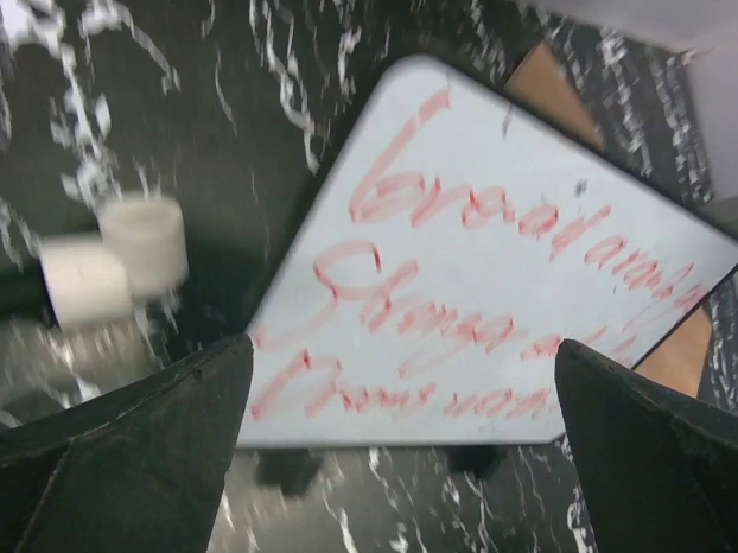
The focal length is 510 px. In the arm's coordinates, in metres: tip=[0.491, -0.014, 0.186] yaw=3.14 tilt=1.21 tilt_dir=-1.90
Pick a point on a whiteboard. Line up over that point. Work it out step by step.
Whiteboard: at (485, 248)
Spot straight below the gripper: (203, 373)
Gap right in the picture ≈ 0.076 m
Gap up in the picture ≈ 0.052 m
Picture right, in the arm's axes = (cos(yaw), sin(yaw)) = (cos(3.14), sin(3.14)) = (-1.000, 0.002)
Picture up, in the arm's axes = (-sin(yaw), cos(yaw)) = (-0.002, -1.000)
Move = gap right × picture right + gap up × picture up = 0.076 × (-1.000, 0.002) + 0.052 × (-0.002, -1.000) = (-0.076, -0.052) m
Target = tip + move = (0.491, -0.014) + (-0.076, -0.052) = (0.415, -0.066) m
Distance to move = √((-0.076)² + (-0.052)²) = 0.092 m
Lined up before moving (within 0.02 m)? 0.092 ≥ 0.02, so no
